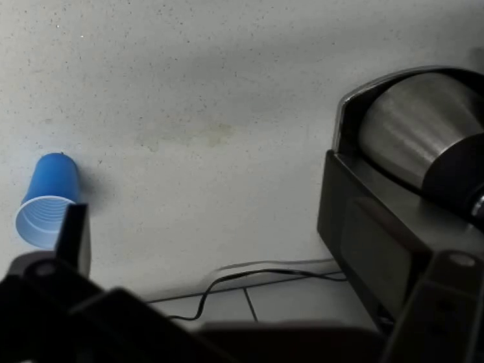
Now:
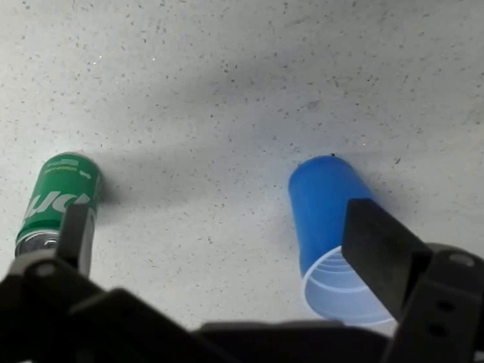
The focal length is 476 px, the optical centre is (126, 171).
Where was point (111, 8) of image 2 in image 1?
out of view
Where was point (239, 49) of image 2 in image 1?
[2, 80]
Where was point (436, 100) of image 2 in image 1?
[117, 129]
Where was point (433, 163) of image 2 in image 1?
[120, 166]
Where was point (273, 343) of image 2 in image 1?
on the gripper
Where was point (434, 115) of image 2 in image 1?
[117, 137]
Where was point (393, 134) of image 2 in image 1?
[96, 145]
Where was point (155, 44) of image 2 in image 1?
out of view
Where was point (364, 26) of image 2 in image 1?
[74, 80]
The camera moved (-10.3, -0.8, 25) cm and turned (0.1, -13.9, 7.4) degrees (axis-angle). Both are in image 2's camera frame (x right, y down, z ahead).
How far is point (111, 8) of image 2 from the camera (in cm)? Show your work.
In image 1: out of view, so can't triangulate
Depth by eye ~ 33.5 cm
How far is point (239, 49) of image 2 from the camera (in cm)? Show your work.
In image 1: (2, 80)
Lens distortion: small
Without the rotation = (2, 80) rotated by (-0.1, 13.9, -7.4) degrees = (110, 93)
Shift in x = 110 - 239 = -129 px
Pixels from centre = 110 - 126 = -16 px
Depth = (focal length * move right - pixels from centre * move ahead) / shift = (476 * (-10.3) - (-16) * 25) / (-129) = (-4902.8 - (-400)) / (-129) = -4502.8 / (-129) = 34.9 cm
